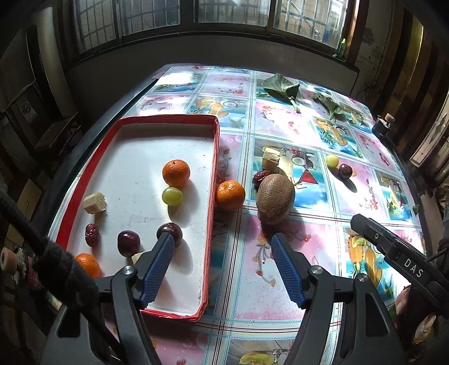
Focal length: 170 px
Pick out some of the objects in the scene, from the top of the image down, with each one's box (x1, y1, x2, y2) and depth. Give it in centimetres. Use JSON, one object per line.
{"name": "green leaf", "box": [261, 74, 300, 113], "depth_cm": 42.0}
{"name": "green leaf", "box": [311, 92, 343, 120], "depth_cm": 38.1}
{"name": "red and white tray", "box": [50, 115, 219, 320], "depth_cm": 23.9}
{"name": "cream-colored cube", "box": [262, 147, 280, 172], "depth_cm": 22.9}
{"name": "green grape", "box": [326, 154, 339, 168], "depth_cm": 25.1}
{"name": "orange tangerine", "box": [162, 159, 190, 188], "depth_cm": 20.3}
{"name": "dark purple grape", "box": [339, 164, 353, 179], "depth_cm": 23.7}
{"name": "dark purple grape", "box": [253, 170, 272, 190], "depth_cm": 22.1}
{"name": "brown kiwi", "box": [256, 174, 295, 225], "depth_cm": 18.3}
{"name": "orange tangerine", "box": [216, 180, 246, 211], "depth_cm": 18.8}
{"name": "green grape", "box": [162, 187, 183, 206], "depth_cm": 19.3}
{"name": "cream-colored cube", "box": [83, 192, 107, 214], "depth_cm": 17.5}
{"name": "dark purple grape", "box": [156, 222, 183, 247], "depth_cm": 16.9}
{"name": "dark purple grape", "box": [85, 223, 100, 247], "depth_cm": 16.0}
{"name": "dark purple grape", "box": [117, 230, 141, 257], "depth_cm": 15.5}

